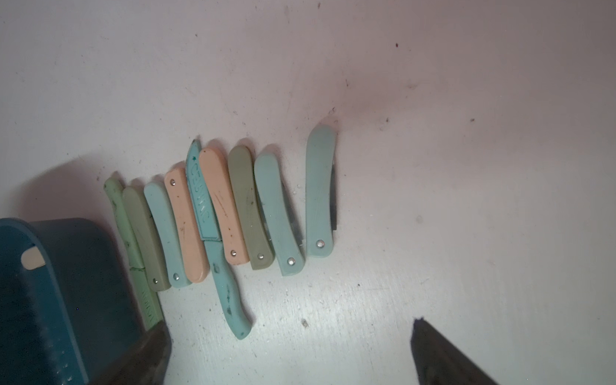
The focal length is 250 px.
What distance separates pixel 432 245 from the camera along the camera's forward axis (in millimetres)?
193

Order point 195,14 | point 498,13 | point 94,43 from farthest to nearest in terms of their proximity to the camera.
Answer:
1. point 94,43
2. point 195,14
3. point 498,13

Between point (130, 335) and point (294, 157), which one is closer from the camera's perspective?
point (294, 157)

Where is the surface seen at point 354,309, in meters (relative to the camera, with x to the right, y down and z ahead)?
(0.038, 0.090, 0.209)

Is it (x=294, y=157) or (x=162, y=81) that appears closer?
(x=294, y=157)

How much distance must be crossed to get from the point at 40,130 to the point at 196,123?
0.20 meters

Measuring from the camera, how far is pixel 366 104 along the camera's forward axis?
0.20 meters

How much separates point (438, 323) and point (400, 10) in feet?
0.73

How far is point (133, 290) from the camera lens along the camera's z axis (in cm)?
24.8

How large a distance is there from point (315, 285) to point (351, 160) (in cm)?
10.3

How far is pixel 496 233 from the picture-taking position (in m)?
0.18

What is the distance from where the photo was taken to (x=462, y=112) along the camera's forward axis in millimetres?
183

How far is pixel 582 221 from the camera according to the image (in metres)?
0.17

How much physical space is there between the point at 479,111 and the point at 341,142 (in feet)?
0.32

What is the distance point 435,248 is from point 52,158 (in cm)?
39.4

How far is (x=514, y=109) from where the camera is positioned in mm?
178

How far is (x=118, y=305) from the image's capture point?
226 mm

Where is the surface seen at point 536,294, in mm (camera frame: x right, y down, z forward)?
(160, 67, 183)

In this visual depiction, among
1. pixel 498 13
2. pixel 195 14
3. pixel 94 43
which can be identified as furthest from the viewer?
pixel 94 43

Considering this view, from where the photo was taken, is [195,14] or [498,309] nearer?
[498,309]

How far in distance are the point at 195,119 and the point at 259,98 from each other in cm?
6.5

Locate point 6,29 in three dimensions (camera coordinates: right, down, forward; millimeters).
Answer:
(-339, -171, 264)

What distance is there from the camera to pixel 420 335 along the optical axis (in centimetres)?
9.0
